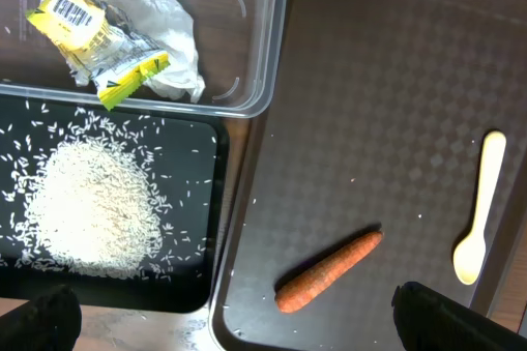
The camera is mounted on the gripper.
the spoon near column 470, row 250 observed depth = 0.36 m
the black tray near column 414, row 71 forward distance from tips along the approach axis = 0.27 m
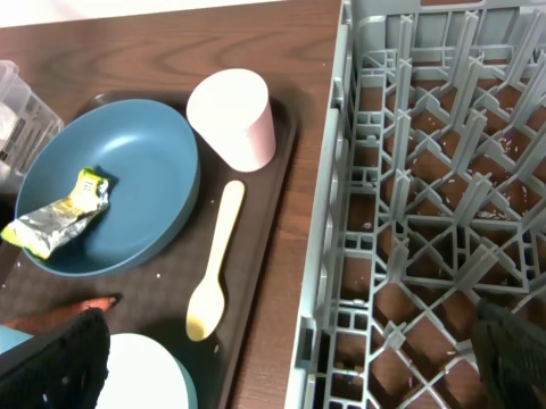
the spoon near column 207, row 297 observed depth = 0.34 m
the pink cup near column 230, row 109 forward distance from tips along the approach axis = 0.28 m
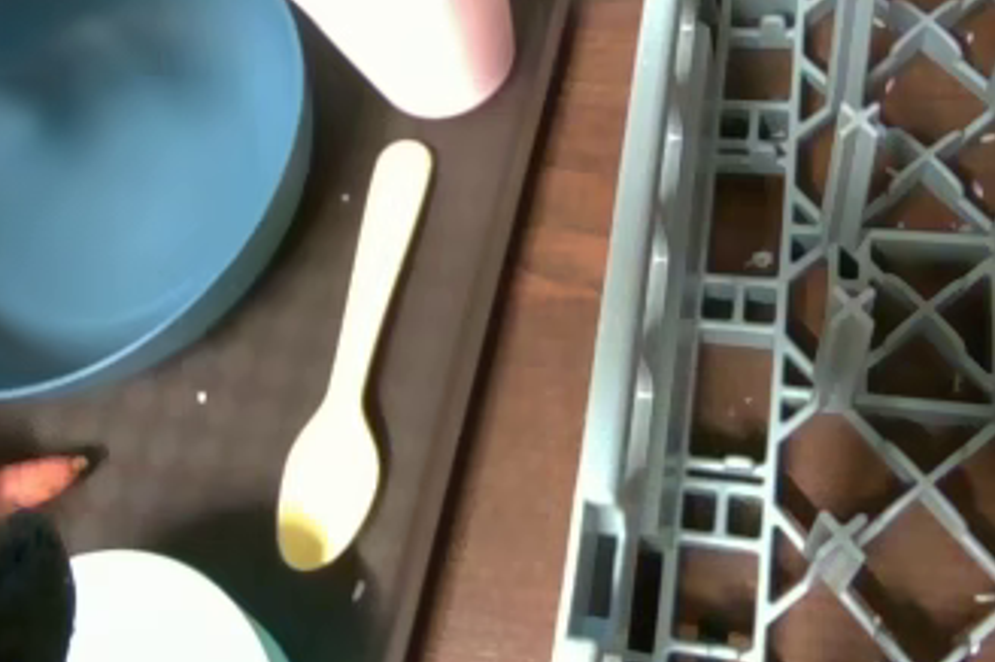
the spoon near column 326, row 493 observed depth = 0.33 m
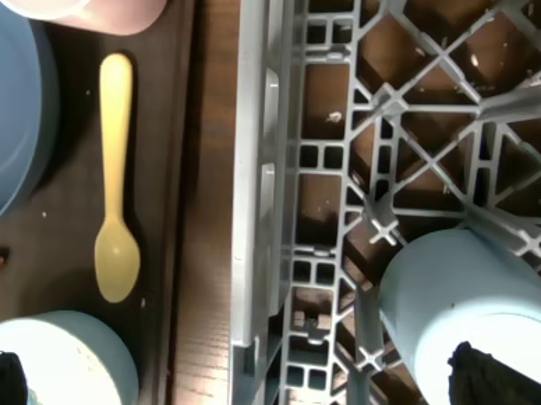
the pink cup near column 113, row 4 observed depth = 0.22 m
